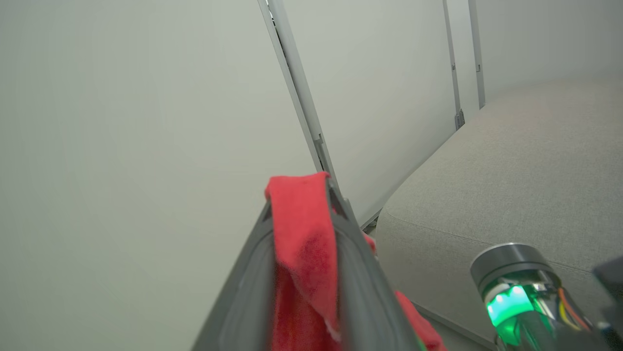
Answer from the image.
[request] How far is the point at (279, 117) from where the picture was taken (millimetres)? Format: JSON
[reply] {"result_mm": 671}
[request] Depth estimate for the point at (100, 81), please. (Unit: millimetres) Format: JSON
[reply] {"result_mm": 424}
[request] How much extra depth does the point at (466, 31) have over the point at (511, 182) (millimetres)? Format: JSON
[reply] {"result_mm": 597}
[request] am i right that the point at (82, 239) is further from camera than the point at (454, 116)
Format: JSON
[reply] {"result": false}
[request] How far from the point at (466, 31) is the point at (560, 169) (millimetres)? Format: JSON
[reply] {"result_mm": 918}
